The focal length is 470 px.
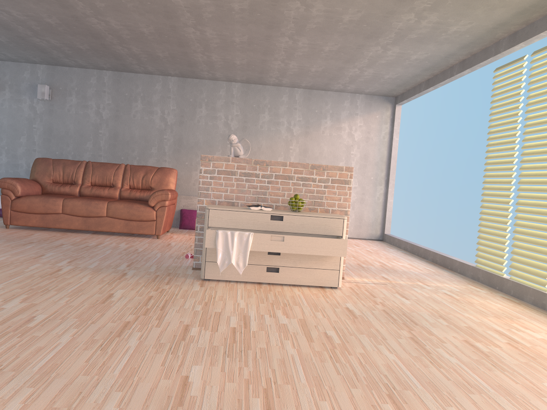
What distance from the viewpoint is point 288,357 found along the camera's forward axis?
2322mm

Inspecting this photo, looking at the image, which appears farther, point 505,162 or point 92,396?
point 505,162

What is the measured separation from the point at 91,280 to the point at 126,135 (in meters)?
4.65

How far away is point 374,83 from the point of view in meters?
7.12

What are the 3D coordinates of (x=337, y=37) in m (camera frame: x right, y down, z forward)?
(0.70, -1.81, 5.12)

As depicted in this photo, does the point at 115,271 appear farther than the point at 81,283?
Yes

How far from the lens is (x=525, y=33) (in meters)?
4.36

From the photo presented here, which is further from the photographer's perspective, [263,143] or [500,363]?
[263,143]

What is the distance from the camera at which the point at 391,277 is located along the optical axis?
15.6ft

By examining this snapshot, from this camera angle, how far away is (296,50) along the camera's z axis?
5.75m

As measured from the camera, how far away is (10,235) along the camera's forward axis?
553cm

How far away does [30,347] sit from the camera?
220cm

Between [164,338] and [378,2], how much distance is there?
328 centimetres

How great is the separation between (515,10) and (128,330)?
3.95m

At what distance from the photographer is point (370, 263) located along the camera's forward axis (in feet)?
18.2

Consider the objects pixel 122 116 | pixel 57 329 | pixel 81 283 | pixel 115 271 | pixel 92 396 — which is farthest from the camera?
pixel 122 116

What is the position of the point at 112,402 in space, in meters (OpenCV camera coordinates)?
(-0.59, 0.73, 1.74)

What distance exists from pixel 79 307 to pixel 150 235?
372cm

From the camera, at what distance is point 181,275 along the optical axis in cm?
404

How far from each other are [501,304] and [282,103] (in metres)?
5.07

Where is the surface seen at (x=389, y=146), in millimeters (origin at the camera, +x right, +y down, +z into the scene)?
(1981, -1011, 8115)

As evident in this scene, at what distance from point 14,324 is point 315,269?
7.42 feet

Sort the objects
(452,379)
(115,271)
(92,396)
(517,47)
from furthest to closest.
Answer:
1. (517,47)
2. (115,271)
3. (452,379)
4. (92,396)
